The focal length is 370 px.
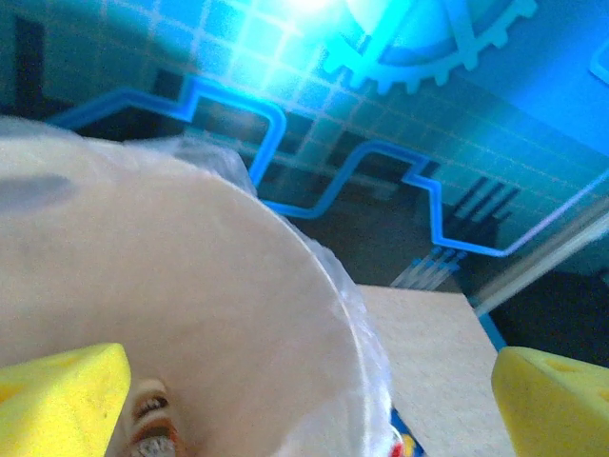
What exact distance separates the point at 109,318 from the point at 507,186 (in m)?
0.60

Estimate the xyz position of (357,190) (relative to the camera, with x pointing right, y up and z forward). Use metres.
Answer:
(0.076, 0.053, 0.533)

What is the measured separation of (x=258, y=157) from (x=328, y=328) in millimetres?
271

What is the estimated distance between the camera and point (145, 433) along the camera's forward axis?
1.135 ft

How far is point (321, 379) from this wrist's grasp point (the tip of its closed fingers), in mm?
142

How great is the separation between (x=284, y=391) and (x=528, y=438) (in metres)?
0.20

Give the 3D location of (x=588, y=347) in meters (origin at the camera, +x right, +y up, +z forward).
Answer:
(0.544, -0.228, 0.701)

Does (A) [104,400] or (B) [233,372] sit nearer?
(A) [104,400]

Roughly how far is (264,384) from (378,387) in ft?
0.37

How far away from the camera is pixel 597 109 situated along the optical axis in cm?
51.8

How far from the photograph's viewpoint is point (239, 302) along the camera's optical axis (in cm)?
31.1

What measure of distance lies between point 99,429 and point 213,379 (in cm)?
28.5

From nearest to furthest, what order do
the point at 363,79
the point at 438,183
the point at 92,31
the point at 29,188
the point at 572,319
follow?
the point at 29,188 → the point at 92,31 → the point at 363,79 → the point at 438,183 → the point at 572,319

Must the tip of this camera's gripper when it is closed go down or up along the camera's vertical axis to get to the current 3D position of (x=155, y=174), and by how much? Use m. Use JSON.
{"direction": "up", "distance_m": 0.070}

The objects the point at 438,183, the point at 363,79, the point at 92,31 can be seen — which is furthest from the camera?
the point at 438,183

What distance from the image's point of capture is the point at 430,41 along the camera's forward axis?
0.39 m

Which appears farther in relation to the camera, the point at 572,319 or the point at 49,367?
the point at 572,319

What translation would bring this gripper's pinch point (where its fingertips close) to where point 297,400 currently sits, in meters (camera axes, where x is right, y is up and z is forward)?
(-0.006, -0.077, 0.144)

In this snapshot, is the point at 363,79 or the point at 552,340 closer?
the point at 363,79

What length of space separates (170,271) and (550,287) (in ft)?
2.58

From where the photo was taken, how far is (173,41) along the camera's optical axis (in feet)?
1.08

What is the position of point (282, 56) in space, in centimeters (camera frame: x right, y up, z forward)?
(-2.2, 16.9, 36.4)

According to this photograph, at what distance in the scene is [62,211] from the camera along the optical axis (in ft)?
0.81

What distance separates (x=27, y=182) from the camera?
0.714ft

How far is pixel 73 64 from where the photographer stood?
12.75 inches

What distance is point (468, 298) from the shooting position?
2.903 ft

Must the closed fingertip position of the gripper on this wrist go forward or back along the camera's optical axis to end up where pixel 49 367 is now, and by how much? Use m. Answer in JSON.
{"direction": "back", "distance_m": 0.017}
